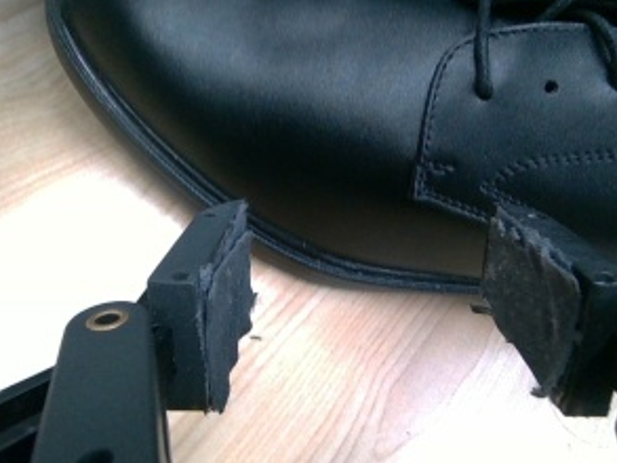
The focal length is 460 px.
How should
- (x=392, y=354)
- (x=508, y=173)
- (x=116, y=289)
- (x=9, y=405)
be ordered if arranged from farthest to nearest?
(x=392, y=354)
(x=116, y=289)
(x=508, y=173)
(x=9, y=405)

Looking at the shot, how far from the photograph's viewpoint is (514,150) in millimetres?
124

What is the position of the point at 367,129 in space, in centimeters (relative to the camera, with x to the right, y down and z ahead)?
(1.7, -3.0, 13.2)

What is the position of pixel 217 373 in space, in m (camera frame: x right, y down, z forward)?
(-0.016, 0.026, 0.083)

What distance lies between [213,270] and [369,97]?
7.5 cm

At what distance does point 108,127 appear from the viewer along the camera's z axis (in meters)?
0.159

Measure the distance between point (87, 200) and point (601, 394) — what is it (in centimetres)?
15.7

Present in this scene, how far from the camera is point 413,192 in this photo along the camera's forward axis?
0.133m

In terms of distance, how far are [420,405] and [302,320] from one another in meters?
0.055

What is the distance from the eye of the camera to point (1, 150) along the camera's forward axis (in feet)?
0.517

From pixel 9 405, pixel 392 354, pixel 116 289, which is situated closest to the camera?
pixel 9 405

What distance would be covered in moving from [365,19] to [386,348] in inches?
4.52

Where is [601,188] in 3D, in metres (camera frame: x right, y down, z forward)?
(0.080, -0.012, 0.121)

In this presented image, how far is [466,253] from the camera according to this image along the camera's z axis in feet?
0.473

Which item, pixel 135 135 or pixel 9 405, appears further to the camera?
pixel 135 135

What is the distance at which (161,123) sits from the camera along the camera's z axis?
0.488ft

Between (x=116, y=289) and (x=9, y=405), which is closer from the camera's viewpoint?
(x=9, y=405)

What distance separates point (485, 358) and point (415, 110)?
0.111 metres

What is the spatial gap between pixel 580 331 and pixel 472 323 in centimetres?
12.0

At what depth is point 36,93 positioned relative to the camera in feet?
0.552

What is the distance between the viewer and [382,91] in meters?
0.130

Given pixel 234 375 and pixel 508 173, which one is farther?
pixel 234 375

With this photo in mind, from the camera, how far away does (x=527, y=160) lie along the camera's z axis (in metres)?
0.122
